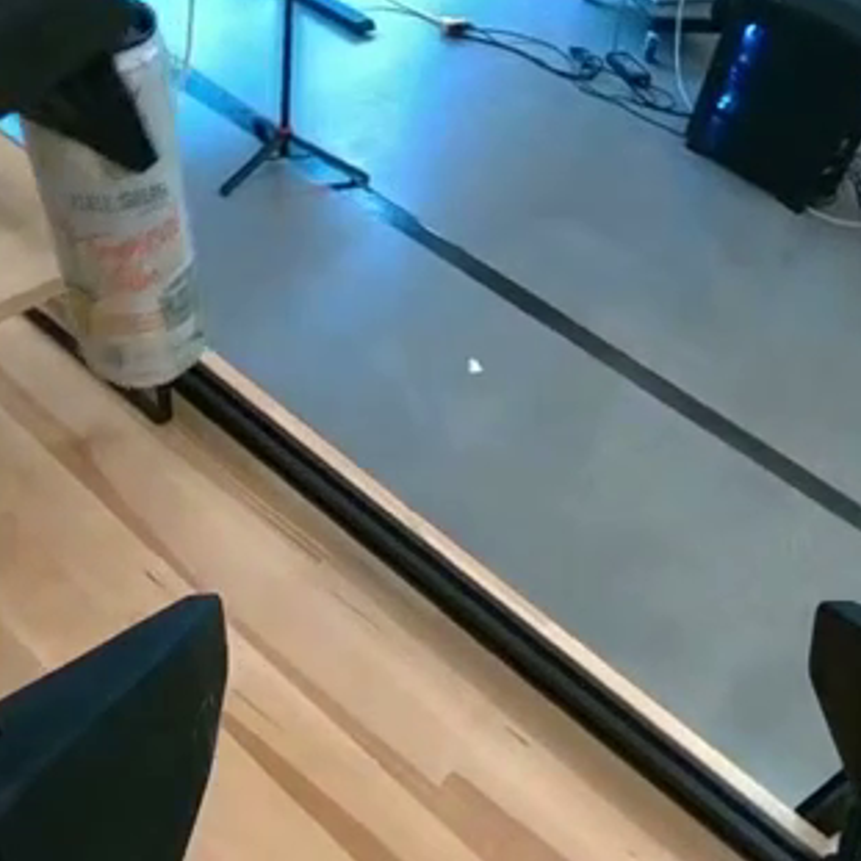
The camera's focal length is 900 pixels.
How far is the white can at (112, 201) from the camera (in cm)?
37.2
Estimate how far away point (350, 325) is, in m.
2.047
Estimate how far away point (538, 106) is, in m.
2.912
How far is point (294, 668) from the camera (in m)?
0.503
